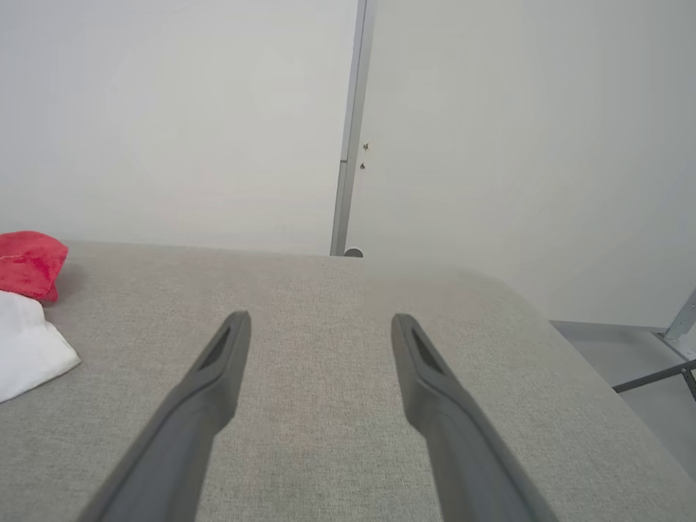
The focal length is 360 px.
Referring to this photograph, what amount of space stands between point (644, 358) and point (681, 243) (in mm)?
376

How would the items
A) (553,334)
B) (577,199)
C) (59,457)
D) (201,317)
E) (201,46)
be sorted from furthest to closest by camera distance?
1. (577,199)
2. (201,46)
3. (553,334)
4. (201,317)
5. (59,457)

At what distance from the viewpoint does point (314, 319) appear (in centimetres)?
35.1

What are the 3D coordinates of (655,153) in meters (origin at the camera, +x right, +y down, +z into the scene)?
(0.616, -0.217, 0.756)

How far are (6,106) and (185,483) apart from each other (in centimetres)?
78.4

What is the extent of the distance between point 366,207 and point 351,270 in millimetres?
352

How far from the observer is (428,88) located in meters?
0.675

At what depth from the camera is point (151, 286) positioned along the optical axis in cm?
35.8

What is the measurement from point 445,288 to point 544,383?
15.8cm

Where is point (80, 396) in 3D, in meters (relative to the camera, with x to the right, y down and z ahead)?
(-0.187, 0.096, 0.233)

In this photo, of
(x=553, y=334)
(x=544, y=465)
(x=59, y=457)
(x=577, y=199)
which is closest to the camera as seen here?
(x=59, y=457)

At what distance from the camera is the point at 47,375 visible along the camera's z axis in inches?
9.30

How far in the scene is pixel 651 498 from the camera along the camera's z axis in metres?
0.252

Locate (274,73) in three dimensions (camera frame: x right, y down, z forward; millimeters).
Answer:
(-121, -308, 579)

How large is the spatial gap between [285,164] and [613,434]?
576 millimetres

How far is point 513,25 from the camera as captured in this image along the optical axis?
63.0cm

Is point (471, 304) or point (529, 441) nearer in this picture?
point (529, 441)

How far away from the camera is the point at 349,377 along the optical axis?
0.292 meters

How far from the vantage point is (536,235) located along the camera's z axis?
84.7cm

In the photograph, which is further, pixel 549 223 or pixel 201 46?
pixel 549 223

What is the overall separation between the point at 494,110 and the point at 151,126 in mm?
628

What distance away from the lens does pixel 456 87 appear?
2.225ft

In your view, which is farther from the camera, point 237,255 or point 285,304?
point 237,255
